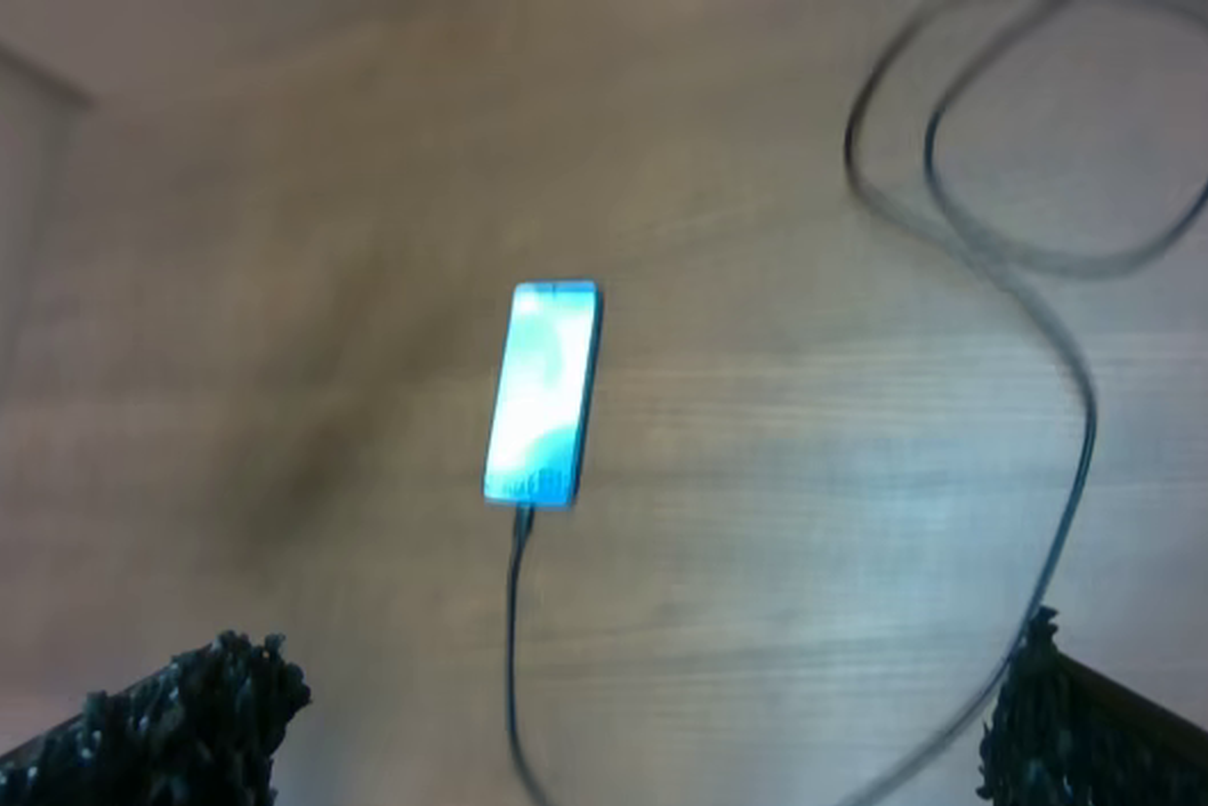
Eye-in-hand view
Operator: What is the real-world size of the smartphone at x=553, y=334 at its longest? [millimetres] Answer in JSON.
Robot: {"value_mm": 165}
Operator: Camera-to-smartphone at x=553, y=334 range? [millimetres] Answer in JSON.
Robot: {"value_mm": 545}
